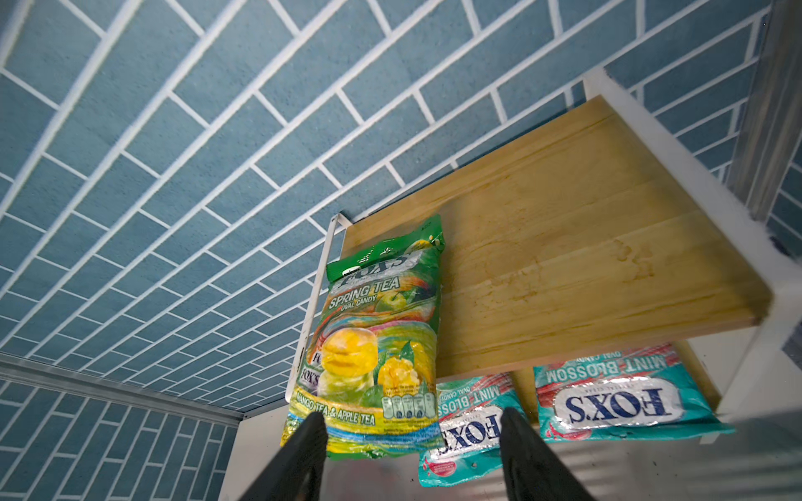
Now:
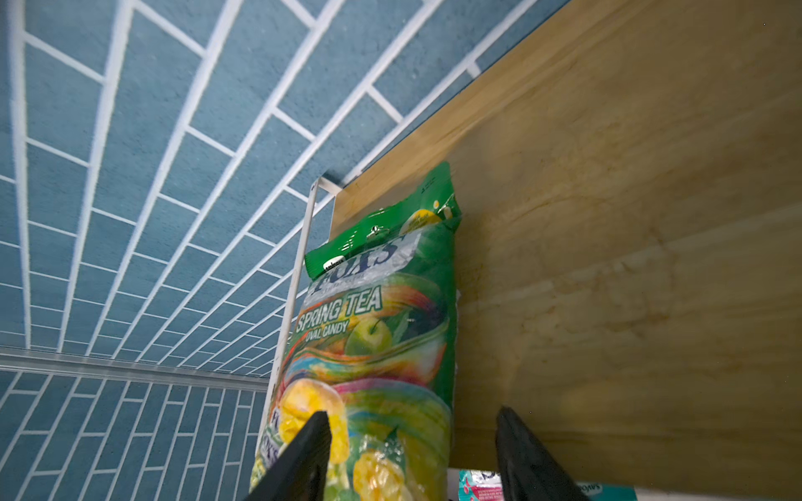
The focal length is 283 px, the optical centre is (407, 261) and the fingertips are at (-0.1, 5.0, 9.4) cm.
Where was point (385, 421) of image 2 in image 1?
[403, 339]
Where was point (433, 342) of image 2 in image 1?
[429, 304]
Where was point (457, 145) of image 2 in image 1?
[441, 206]
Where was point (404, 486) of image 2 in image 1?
[413, 369]
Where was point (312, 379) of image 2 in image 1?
[351, 327]
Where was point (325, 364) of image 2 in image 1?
[360, 318]
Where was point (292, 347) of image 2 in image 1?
[326, 317]
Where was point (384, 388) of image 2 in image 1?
[403, 324]
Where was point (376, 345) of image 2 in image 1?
[396, 305]
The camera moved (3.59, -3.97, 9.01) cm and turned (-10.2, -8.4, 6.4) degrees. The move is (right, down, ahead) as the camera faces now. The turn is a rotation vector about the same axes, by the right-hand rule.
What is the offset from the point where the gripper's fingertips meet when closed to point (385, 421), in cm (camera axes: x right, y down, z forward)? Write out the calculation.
Match in image 1: (403, 339)
Lens distortion: small
Corrected for the turn = (403, 339) rotated by (10.2, 8.4, -6.4) degrees = (450, 285)
Shift in y = 285 - 421 = -136 px
Pixels from centre = 285 - 261 = 24 px
Depth = (focal length × move down - pixels from centre × move ahead) / shift = (283 × (-3.97) - 24 × 9.01) / (-136) = (-1123.51 - 216.24) / (-136) = -1339.75 / (-136) = 9.9 cm
Right of the camera ≈ -0.8 cm
Down from the camera ≈ 5.2 cm
From the fingertips = (right, down, depth) - fingertips = (-0.8, 5.2, 9.9) - (-0.1, 5.0, 9.4) = (-0.7, 0.2, 0.5) cm
Between the fingers? yes
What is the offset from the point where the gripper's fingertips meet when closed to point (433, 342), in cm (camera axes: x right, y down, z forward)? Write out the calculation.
Match in image 1: (429, 304)
Lens distortion: small
Corrected for the turn = (429, 304) rotated by (10.2, 8.4, -6.4) degrees = (473, 249)
Shift in y = 249 - 342 = -93 px
Pixels from centre = 249 - 261 = -12 px
Depth = (focal length × move down - pixels from centre × move ahead) / shift = (283 × (-3.97) - (-12) × 9.01) / (-93) = (-1123.51 - (-108.12)) / (-93) = -1015.39 / (-93) = 10.9 cm
Right of the camera ≈ 1.0 cm
Down from the camera ≈ 2.9 cm
From the fingertips = (right, down, depth) - fingertips = (1.0, 2.9, 10.9) - (-0.1, 5.0, 9.4) = (1.1, -2.1, 1.5) cm
Between the fingers? no
